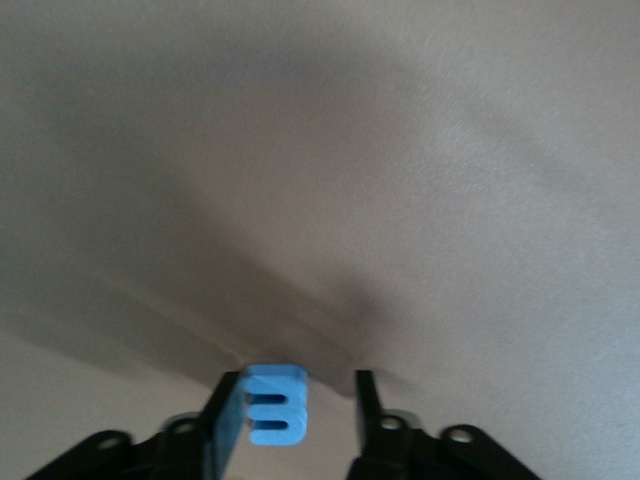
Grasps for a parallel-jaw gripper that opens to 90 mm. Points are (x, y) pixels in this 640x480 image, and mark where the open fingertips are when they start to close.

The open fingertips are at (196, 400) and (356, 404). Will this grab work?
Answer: Yes

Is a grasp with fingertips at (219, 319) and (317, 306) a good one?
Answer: No

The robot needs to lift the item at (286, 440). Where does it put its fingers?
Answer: [[216, 396], [335, 406]]

